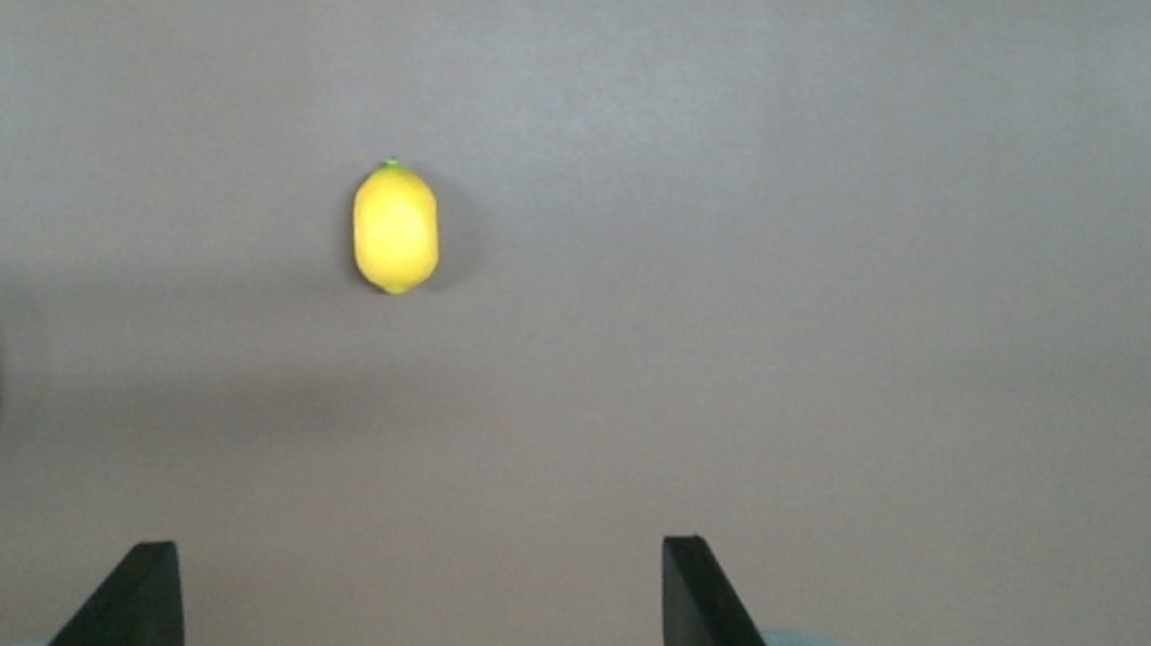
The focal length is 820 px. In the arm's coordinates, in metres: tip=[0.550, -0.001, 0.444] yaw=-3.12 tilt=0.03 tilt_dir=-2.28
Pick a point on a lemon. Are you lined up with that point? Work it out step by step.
Lemon: pixel (395, 204)
Going straight down, the gripper lands at: (443, 277)
Error right in the picture ≈ -0.031 m
Error up in the picture ≈ 0.057 m
Picture right, in the arm's axes = (cos(yaw), sin(yaw)) = (cos(-3.12), sin(-3.12)) = (-1.000, -0.022)
Picture up, in the arm's axes = (-sin(yaw), cos(yaw)) = (0.022, -1.000)
Move = error right · picture right + error up · picture up = -0.031 · (-1.000, -0.022) + 0.057 · (0.022, -1.000) = (0.032, -0.056) m
New position = tip + move = (0.550, -0.001) + (0.032, -0.056) = (0.582, -0.057) m
Distance to move = √(0.032² + (-0.056)²) = 0.064 m
Lined up (within 0.02 m)? 0.064 ≥ 0.02, so no
